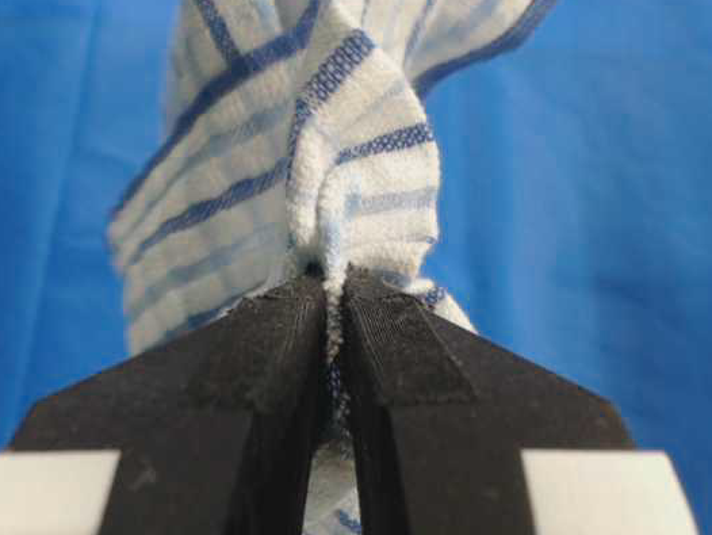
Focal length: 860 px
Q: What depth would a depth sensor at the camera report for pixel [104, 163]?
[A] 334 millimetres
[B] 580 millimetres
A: B
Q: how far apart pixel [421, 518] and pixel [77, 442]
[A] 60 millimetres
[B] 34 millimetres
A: B
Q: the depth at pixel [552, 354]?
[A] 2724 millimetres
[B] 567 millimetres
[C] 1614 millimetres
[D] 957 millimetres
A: B
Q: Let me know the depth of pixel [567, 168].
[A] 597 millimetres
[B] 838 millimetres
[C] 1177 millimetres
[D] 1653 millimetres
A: A
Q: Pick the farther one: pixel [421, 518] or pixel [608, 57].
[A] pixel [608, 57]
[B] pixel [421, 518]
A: A
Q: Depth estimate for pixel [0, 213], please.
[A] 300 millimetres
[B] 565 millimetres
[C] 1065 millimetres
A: B
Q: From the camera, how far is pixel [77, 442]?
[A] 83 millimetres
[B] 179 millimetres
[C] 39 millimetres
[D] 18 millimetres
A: A
